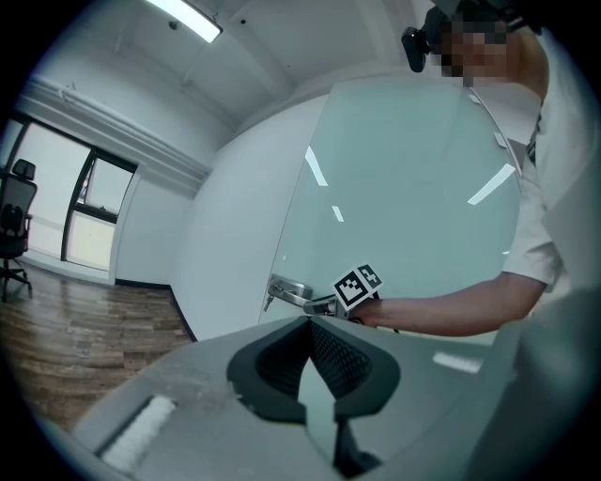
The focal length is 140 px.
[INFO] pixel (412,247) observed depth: 325 millimetres
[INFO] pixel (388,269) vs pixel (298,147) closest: pixel (388,269)
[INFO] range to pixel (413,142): 364 millimetres
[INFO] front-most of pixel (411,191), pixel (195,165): pixel (411,191)
